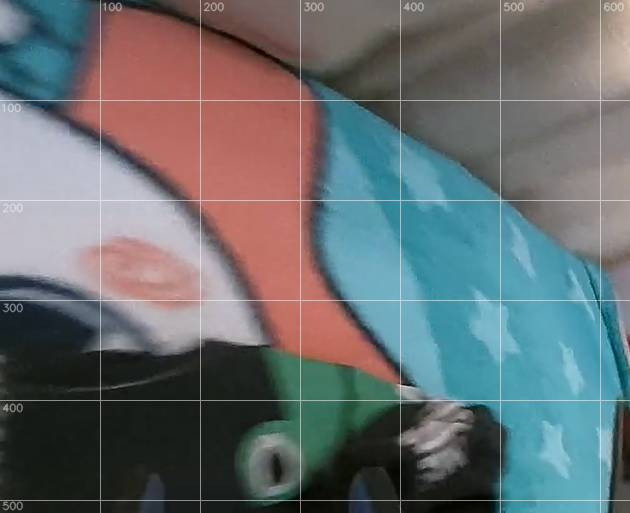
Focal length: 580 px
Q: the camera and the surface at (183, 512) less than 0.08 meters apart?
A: No
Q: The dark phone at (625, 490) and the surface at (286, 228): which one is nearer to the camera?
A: The surface at (286, 228)
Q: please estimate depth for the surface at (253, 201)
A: About 0.253 meters
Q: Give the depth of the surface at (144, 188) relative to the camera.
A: About 0.213 meters
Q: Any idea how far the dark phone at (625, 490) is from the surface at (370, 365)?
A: About 0.439 meters
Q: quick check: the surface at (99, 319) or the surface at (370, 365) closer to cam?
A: The surface at (99, 319)
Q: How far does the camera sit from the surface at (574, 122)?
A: About 0.411 meters
